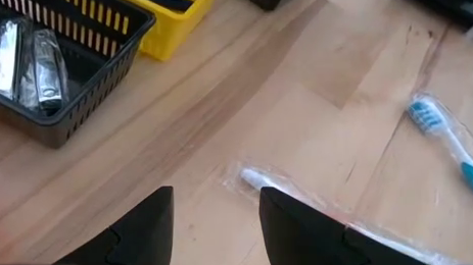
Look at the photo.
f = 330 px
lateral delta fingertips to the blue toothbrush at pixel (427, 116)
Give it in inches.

Right by 8 inches.

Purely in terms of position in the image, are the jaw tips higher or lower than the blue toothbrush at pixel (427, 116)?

Lower.

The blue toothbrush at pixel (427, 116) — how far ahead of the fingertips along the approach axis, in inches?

7 inches.

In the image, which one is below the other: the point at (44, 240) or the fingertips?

The point at (44, 240).

